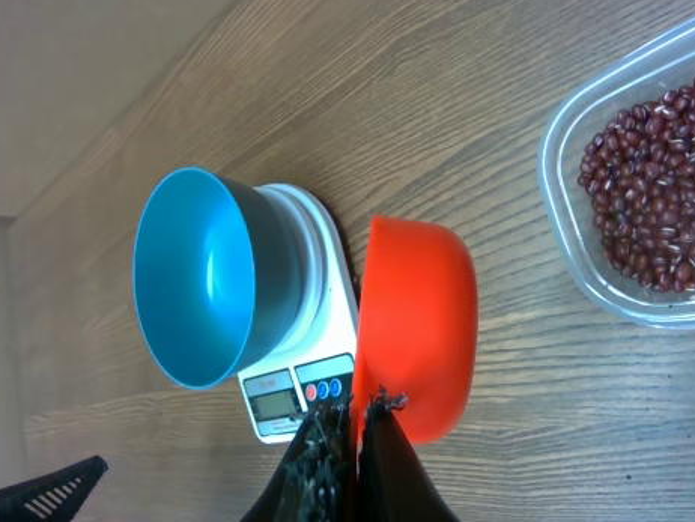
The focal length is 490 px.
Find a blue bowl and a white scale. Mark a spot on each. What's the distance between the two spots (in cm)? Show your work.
Blue bowl: at (214, 251), depth ≈ 44.4 cm
White scale: at (298, 379), depth ≈ 41.0 cm
Difference in the image plane ≈ 13.4 cm
Depth difference = 44.4 - 41.0 = 3.4 cm
Distance = √(difference in the image plane² + depth difference²) = √(13.4² + 3.4²) = 13.8 cm
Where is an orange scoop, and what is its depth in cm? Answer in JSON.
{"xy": [424, 310], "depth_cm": 10.3}
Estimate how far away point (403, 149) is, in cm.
36.9
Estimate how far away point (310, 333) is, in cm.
39.5
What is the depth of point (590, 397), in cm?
28.6
